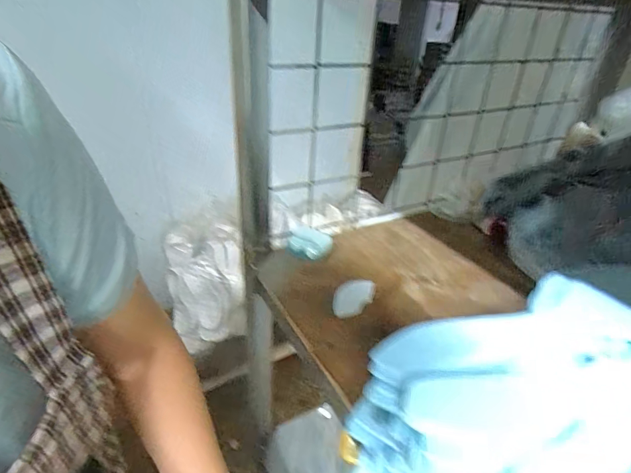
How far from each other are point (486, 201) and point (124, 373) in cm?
49.0

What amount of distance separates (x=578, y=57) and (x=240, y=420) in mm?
813

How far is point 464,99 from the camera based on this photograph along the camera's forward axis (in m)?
0.60

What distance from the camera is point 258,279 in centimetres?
43.4

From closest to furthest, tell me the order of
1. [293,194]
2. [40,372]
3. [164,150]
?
1. [40,372]
2. [293,194]
3. [164,150]

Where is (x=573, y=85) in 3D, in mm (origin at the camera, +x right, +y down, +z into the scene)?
(428, -251, 631)

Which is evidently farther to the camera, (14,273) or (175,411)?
(175,411)

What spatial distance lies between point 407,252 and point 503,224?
0.420 feet

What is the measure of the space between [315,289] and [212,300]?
132.4cm

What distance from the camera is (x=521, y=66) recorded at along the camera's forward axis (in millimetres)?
543

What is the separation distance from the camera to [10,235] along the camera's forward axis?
0.18m

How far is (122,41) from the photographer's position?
55.73 inches

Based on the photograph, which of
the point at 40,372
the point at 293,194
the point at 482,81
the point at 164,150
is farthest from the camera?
the point at 164,150

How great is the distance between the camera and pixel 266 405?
2.130 ft

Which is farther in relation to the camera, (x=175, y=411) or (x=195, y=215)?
(x=195, y=215)

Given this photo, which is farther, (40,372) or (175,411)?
(175,411)

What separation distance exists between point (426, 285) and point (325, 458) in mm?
377

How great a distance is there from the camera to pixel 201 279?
1641mm

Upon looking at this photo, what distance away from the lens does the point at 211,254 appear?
1.65 meters

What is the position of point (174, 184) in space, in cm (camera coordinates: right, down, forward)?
(-60.5, -22.3, 163.1)

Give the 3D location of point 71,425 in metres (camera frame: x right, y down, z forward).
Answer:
(-0.153, 0.118, 0.238)

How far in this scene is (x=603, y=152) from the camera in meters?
0.46

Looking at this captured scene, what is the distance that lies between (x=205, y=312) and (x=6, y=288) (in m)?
1.52
